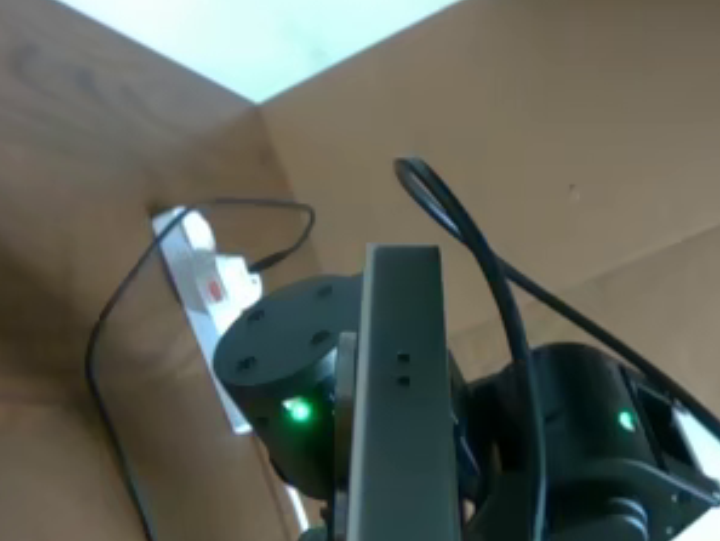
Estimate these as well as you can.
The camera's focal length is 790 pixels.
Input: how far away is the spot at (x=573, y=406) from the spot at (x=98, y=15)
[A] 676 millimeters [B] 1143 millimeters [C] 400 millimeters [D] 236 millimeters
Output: [A]
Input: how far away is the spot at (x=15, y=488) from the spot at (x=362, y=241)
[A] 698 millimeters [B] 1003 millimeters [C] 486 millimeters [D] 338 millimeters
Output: [A]
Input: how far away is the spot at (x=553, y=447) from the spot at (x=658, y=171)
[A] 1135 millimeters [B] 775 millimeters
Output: [B]
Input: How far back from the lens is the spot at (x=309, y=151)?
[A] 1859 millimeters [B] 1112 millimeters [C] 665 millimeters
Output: [B]
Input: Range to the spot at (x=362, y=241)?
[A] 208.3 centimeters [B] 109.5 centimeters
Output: [B]
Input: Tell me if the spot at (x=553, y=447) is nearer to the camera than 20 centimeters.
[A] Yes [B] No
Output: [B]
